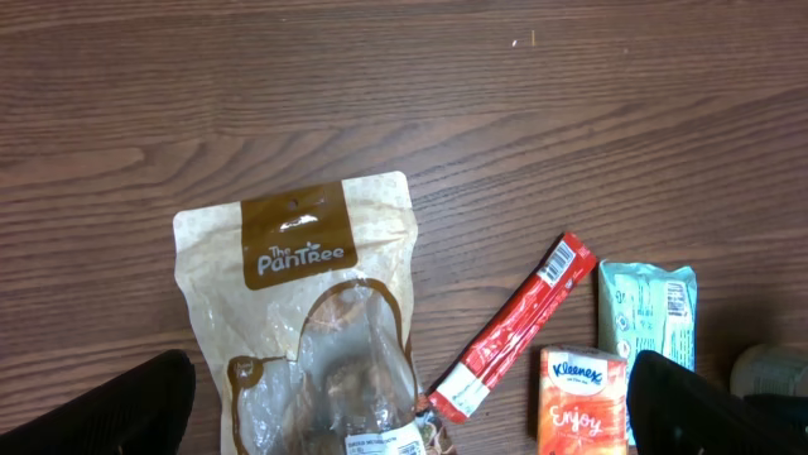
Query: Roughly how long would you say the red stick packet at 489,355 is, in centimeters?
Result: 15.8
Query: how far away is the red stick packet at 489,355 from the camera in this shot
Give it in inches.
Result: 11.3
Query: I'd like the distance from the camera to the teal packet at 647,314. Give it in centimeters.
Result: 29.4
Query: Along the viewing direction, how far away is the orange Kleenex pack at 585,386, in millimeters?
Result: 267
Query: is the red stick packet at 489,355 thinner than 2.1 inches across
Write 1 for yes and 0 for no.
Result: 1
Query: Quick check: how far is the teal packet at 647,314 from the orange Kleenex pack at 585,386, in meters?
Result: 0.075
